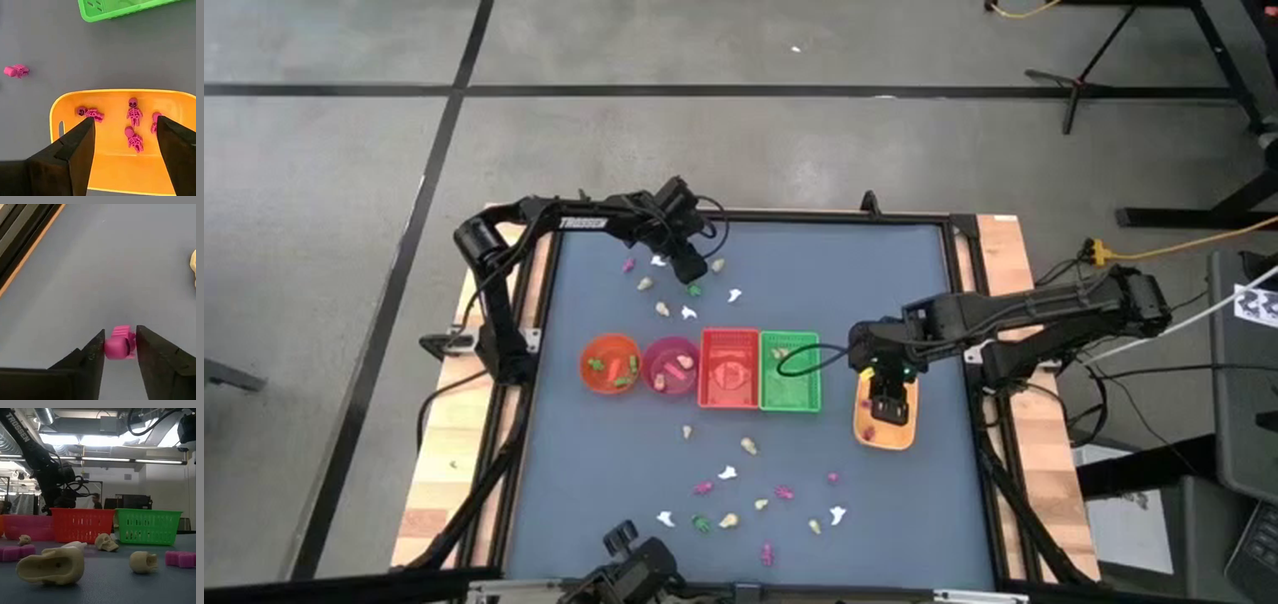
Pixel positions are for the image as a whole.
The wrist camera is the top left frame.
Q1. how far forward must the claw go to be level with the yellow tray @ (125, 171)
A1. The yellow tray @ (125, 171): 0.07 m.

